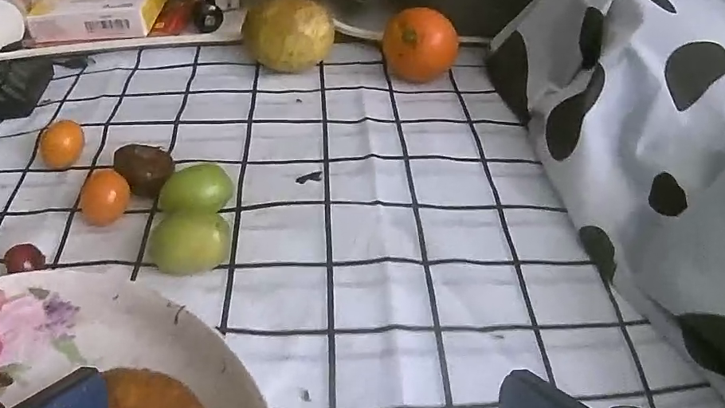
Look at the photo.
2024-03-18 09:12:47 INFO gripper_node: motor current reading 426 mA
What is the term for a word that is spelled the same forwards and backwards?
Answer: Such a word is called a palindrome.
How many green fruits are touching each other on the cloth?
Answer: Two green fruits.
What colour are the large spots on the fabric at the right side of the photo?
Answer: Black or dark grey.
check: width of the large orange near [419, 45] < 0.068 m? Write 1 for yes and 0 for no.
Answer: 1
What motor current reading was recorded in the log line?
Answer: The recorded motor current was 426 mA.
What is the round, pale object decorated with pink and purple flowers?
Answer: It is a plate with a floral design.
